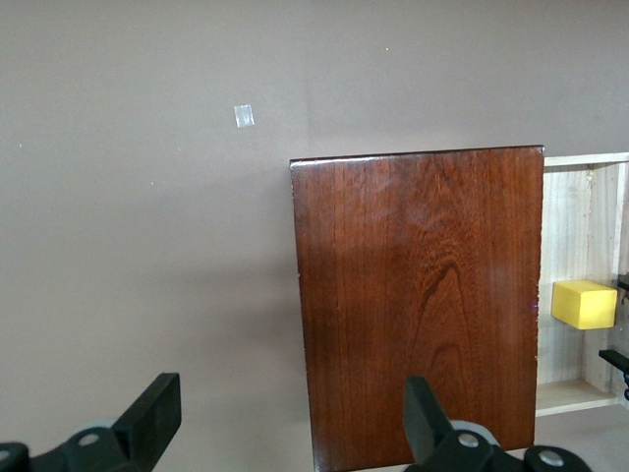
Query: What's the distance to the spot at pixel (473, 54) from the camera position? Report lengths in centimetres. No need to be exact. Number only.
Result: 56
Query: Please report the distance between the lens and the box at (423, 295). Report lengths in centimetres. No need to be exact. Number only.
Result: 39
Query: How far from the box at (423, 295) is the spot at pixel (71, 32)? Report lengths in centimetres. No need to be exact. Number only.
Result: 57
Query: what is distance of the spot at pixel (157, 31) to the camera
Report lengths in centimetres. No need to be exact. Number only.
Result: 52
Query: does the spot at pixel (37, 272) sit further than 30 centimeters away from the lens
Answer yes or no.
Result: yes
